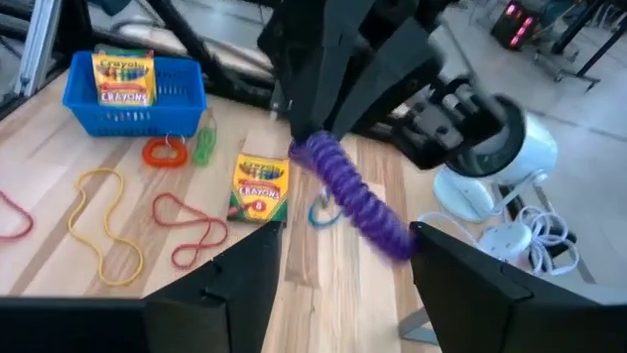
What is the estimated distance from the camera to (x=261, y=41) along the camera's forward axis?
0.16 metres

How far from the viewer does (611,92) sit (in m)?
4.05

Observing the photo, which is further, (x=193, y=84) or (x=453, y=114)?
(x=193, y=84)

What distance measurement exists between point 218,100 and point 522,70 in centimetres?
431.5

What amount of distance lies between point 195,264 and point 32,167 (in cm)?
21.5

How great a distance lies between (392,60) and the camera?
0.453ft

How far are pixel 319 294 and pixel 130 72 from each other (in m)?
0.36

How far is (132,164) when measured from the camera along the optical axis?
393mm

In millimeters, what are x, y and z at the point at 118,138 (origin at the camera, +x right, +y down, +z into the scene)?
(-251, -49, 413)

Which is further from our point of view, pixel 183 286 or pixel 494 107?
pixel 494 107

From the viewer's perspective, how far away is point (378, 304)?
0.36m

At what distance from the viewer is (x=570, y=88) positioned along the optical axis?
3822 millimetres

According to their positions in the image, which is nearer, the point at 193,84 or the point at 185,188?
the point at 185,188

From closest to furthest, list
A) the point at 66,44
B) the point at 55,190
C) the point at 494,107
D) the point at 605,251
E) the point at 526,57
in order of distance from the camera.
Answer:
the point at 494,107
the point at 55,190
the point at 66,44
the point at 605,251
the point at 526,57

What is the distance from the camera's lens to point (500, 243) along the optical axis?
0.43 metres

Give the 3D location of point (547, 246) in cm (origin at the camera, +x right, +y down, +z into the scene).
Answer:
(33.6, 10.1, 45.7)

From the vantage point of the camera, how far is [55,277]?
0.949 ft

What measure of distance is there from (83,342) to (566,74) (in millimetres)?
5292

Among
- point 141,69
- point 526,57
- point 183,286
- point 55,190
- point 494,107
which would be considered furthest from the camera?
point 526,57

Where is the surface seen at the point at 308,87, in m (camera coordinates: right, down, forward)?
(-0.002, -0.031, 0.114)

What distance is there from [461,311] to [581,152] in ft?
11.77

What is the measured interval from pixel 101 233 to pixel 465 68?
12.039 ft

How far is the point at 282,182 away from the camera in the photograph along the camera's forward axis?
42.7 cm
